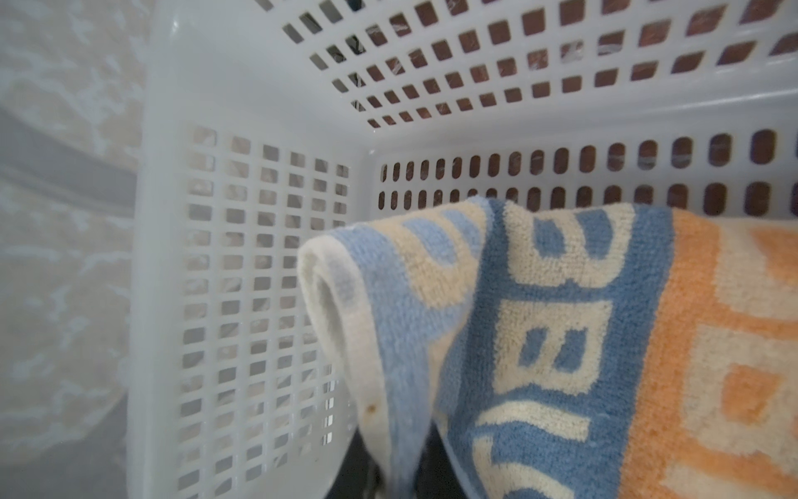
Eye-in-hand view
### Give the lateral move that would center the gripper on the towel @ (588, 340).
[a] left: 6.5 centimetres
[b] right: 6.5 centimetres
b

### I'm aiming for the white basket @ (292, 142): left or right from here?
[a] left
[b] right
a

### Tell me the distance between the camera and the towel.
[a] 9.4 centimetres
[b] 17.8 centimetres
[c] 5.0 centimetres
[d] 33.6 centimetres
a

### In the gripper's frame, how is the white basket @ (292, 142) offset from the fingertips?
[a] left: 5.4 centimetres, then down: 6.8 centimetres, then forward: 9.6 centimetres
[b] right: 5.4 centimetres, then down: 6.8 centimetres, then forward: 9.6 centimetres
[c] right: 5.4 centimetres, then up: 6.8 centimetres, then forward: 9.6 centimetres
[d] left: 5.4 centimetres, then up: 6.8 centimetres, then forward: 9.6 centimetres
d

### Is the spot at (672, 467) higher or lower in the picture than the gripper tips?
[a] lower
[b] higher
a

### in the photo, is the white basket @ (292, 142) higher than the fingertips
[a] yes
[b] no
a

